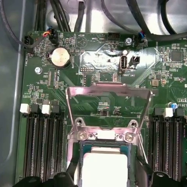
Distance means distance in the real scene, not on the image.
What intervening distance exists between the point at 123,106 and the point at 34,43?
117mm

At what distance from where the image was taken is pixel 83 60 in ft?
0.54

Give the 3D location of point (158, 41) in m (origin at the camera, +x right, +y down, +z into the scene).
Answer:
(0.070, -0.056, 0.162)

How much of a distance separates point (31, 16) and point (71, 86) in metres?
0.10

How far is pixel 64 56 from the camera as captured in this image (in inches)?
6.35

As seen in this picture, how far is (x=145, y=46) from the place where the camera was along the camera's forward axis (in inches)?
6.40

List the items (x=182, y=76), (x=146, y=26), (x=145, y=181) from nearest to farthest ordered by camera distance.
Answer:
(x=145, y=181) < (x=146, y=26) < (x=182, y=76)

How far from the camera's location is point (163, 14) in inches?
6.73

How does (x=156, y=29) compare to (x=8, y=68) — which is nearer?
(x=8, y=68)

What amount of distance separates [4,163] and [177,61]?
0.20m

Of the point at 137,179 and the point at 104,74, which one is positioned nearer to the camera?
the point at 137,179

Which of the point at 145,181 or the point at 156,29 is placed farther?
the point at 156,29

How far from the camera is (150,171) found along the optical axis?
107mm

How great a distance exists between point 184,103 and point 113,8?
0.14 meters

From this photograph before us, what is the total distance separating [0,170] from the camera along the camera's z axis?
14.1cm

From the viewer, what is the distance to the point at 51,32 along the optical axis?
6.04 inches

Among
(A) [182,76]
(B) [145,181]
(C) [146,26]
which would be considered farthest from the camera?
(A) [182,76]

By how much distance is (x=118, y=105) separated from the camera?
0.16 metres

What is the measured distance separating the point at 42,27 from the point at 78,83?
84 mm

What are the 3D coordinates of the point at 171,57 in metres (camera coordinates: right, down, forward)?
(0.084, -0.038, 0.159)

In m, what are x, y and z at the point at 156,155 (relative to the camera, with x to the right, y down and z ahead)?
(0.063, 0.062, 0.149)

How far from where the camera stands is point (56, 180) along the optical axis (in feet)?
0.31

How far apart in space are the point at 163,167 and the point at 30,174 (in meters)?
0.13
